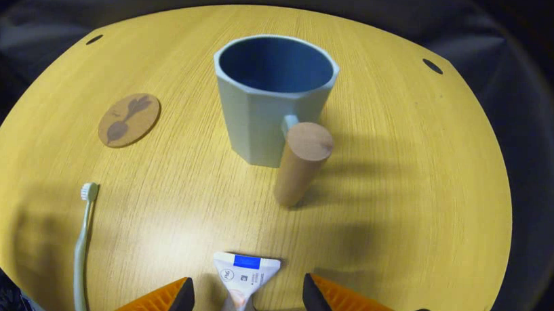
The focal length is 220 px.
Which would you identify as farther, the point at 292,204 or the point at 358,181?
the point at 358,181

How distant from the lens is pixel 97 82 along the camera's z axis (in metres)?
0.25

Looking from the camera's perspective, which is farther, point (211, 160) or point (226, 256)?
point (211, 160)

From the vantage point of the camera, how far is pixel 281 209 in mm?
179

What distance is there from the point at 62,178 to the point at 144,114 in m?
0.14

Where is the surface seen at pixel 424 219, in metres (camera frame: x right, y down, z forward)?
(0.166, 0.069, 0.191)

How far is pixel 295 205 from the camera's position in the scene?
18.2 cm

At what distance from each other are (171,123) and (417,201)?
0.926ft

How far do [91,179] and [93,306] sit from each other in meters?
0.16

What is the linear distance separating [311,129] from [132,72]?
1.003ft

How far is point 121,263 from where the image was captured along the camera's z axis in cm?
13.5

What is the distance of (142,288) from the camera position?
0.13 meters

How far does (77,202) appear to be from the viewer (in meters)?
0.15

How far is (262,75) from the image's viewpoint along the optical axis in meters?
0.17

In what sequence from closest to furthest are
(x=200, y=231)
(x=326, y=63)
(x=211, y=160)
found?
(x=326, y=63)
(x=200, y=231)
(x=211, y=160)

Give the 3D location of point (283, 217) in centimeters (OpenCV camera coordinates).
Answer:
(0.6, 5.9, 17.6)

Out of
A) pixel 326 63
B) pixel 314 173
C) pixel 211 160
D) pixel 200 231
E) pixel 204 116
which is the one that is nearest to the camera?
pixel 314 173

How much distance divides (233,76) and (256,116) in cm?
5.0

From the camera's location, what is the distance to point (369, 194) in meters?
0.20

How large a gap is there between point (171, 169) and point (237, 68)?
0.12 meters

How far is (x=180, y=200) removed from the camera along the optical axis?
17.3 cm

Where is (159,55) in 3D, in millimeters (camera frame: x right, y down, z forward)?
(-174, -191, 277)

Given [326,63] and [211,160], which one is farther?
[211,160]
